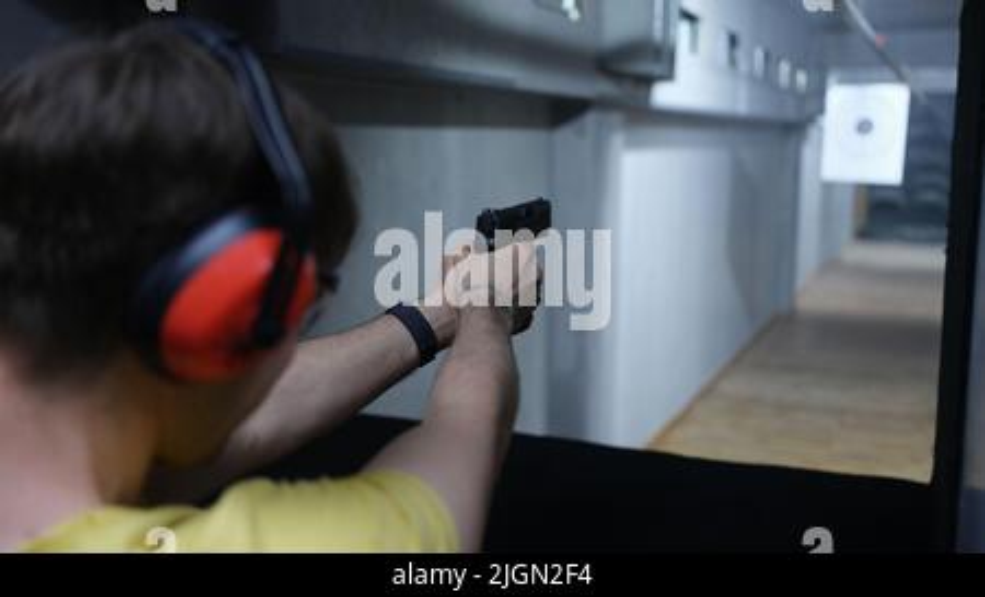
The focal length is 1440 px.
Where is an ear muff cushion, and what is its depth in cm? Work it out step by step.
Position in the image: (226, 309)
Opposite edges: (169, 370), (281, 235)
Apparent span = √((281 − 169)² + (370 − 235)²) = 175 px
Actual span ≈ 10.1 cm
Distance = focal length × actual span / apparent span = 1440 × 10.1 / 175 = 83.1 cm
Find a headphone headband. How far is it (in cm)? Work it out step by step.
Position in the image: (276, 158)
Opposite edges: (228, 31), (281, 333)
Apparent span = √((281 − 228)² + (333 − 31)²) = 307 px
Actual span ≈ 17.9 cm
Distance = focal length × actual span / apparent span = 1440 × 17.9 / 307 = 84.0 cm
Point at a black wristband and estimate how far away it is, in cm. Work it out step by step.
Position in the image: (416, 331)
Opposite edges: (399, 302), (432, 359)
Apparent span = √((432 − 399)² + (359 − 302)²) = 66 px
Actual span ≈ 6.0 cm
Distance = focal length × actual span / apparent span = 1440 × 6.0 / 66 = 130.9 cm
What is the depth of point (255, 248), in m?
0.83
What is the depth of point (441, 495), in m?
0.94
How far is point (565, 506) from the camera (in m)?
1.28
